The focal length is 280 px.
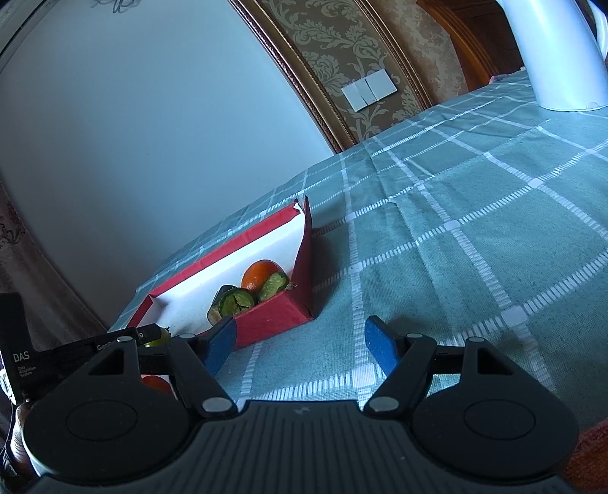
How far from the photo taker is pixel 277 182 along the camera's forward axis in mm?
938

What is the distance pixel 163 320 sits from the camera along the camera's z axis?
1.289 feet

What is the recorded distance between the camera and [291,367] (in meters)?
0.181

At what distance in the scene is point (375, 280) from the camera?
8.18 inches

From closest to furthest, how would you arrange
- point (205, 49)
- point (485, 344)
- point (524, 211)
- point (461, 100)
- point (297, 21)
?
point (485, 344) → point (524, 211) → point (461, 100) → point (297, 21) → point (205, 49)

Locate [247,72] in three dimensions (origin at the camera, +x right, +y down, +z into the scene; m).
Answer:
(-0.173, -0.586, 0.779)

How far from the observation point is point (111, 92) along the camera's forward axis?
73.8 centimetres

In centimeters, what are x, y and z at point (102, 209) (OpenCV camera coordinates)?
(-76.0, -16.3, 88.9)

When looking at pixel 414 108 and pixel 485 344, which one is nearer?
pixel 485 344

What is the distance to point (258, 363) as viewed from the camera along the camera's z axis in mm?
203

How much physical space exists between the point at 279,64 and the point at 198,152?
0.392 m

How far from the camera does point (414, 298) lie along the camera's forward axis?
170 millimetres

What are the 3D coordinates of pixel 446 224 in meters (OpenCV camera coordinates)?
(0.118, -0.023, 0.210)

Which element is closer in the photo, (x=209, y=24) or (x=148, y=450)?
(x=148, y=450)

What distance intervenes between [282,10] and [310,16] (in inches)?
3.55

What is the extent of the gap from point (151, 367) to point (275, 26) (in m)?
0.943

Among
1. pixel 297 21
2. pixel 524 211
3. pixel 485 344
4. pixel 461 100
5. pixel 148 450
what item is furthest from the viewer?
pixel 297 21

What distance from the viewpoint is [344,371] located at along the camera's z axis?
15.4cm

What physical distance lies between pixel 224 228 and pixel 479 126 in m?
0.582

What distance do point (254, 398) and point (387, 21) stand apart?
1.120 metres

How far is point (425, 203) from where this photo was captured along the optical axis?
0.826 feet

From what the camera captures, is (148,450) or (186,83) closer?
(148,450)

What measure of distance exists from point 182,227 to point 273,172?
377 millimetres
